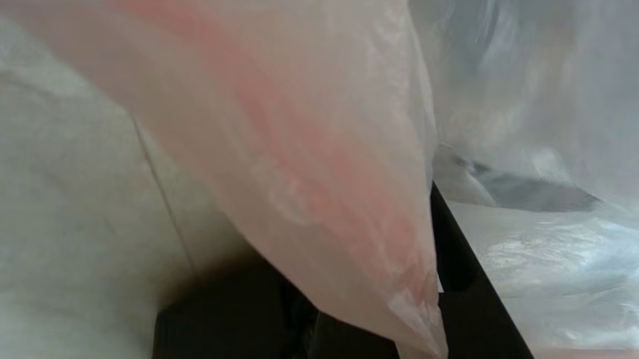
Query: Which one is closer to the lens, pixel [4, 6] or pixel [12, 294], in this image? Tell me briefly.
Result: Looking at pixel [4, 6] and pixel [12, 294], what sits nearer the lens is pixel [4, 6].
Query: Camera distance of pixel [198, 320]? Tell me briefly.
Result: Pixel [198, 320] sits 0.50 metres from the camera.
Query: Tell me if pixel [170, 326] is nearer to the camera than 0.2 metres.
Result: no
